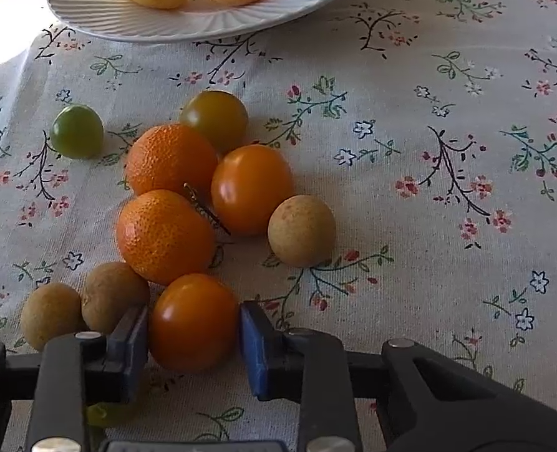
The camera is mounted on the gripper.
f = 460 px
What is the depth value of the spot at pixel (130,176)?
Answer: ~17.9 cm
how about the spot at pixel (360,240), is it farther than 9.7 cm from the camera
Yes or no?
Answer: yes
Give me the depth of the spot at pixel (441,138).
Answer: ~20.1 cm
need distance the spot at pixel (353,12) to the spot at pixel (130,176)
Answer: ~16.3 cm
